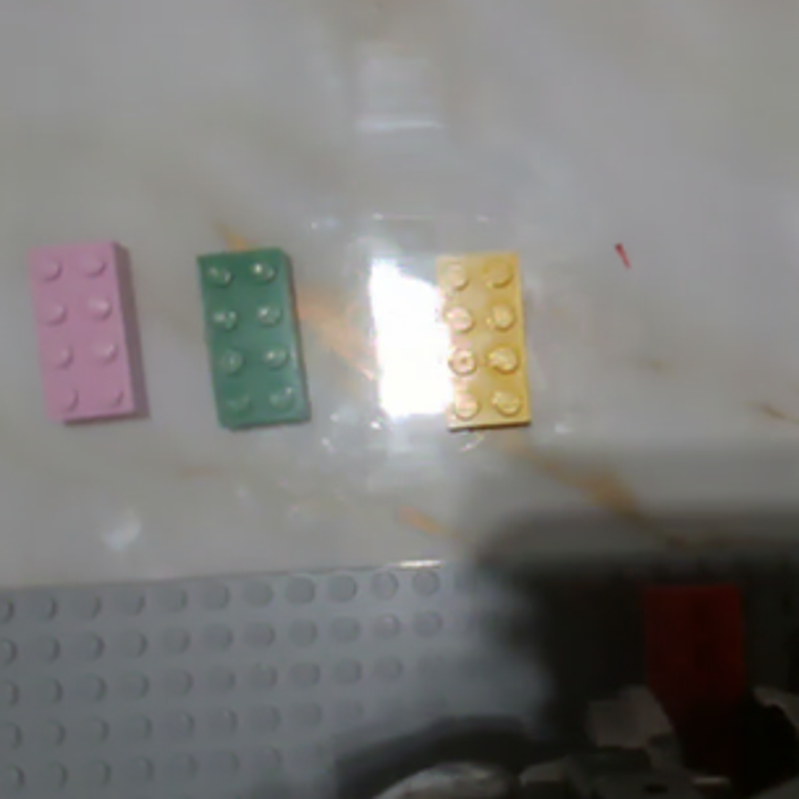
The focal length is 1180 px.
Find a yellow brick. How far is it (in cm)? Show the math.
Position in the image: (480, 281)
Edge pixels: (478, 256), (490, 426)
Size in the image = sqrt((490 - 478)^2 + (426 - 256)^2) = 170 px
True size: about 3.2 cm
Depth = focal length * true size / size in the image = 1180 * 3.2 / 170 = 22.2 cm
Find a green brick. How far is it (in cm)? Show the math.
Position in the image: (258, 375)
Edge pixels: (242, 253), (264, 424)
Size in the image = sqrt((264 - 242)^2 + (424 - 253)^2) = 172 px
True size: about 3.2 cm
Depth = focal length * true size / size in the image = 1180 * 3.2 / 172 = 22.0 cm
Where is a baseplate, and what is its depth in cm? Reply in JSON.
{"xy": [9, 755], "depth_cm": 22.5}
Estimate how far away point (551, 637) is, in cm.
22.9
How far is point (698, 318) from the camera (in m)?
0.23
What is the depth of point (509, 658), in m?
0.23
